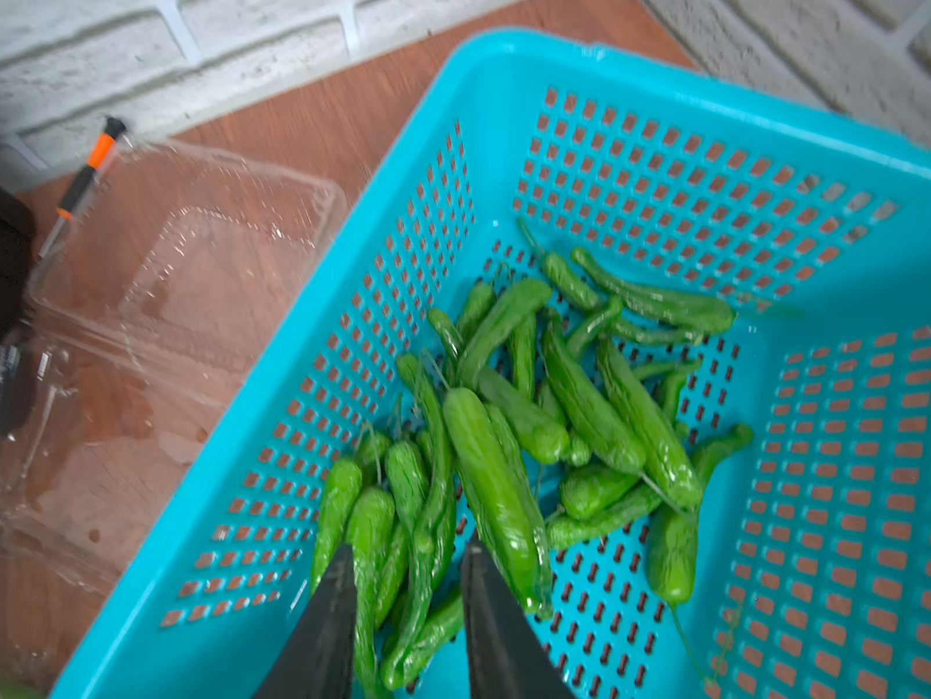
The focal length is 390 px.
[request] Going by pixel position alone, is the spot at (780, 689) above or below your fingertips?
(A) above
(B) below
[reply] B
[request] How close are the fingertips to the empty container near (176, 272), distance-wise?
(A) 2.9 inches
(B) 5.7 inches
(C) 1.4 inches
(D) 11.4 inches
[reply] D
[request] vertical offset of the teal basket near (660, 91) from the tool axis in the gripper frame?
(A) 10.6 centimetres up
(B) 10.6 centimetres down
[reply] A
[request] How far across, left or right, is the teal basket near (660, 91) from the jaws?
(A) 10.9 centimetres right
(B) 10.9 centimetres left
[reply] A
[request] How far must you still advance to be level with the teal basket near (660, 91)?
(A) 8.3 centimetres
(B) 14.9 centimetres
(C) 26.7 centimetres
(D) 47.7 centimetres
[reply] B
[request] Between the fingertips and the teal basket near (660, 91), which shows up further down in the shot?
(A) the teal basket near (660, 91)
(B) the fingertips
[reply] B
